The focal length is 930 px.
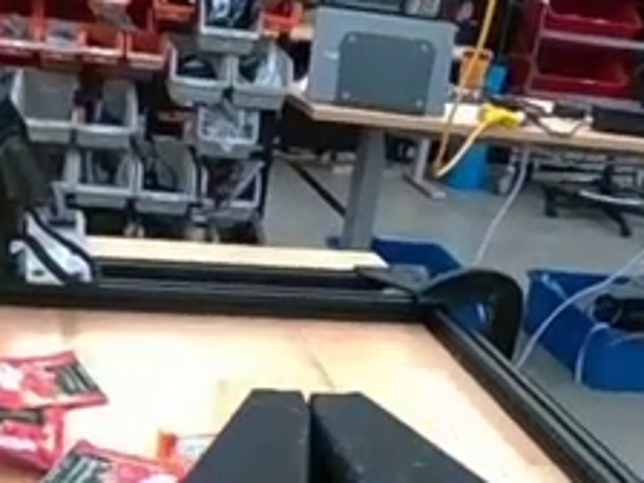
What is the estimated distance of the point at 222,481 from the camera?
7.6 centimetres

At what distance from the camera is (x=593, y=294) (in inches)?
110.66

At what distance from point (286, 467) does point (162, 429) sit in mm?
493

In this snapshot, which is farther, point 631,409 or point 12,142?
point 631,409

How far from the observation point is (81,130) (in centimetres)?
222.0

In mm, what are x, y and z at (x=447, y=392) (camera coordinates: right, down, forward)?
(86, 107, 672)

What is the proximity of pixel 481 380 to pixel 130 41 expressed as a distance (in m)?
1.73

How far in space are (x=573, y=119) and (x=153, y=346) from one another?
2.26 meters

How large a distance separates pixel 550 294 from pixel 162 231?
1207 mm

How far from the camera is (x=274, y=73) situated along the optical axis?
2274 mm

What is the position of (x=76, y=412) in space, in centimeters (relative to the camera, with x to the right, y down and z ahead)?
(-15.1, 10.5, 55.4)

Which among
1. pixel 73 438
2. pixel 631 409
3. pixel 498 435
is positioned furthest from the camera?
pixel 631 409

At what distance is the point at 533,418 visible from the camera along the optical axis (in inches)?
24.88

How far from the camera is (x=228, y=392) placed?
24.18 inches

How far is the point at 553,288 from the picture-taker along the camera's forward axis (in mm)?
2861

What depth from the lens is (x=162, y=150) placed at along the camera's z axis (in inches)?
92.45

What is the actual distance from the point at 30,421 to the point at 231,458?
481 millimetres

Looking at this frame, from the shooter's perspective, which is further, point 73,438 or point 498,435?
point 498,435

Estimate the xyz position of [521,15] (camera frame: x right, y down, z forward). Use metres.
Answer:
(0.780, -0.901, 3.838)

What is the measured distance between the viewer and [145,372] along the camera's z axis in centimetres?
62.0

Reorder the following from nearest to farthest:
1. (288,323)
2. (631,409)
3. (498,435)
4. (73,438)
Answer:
(73,438) < (498,435) < (288,323) < (631,409)

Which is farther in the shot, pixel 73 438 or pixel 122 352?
pixel 122 352

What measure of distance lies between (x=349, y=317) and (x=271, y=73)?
1.58 m
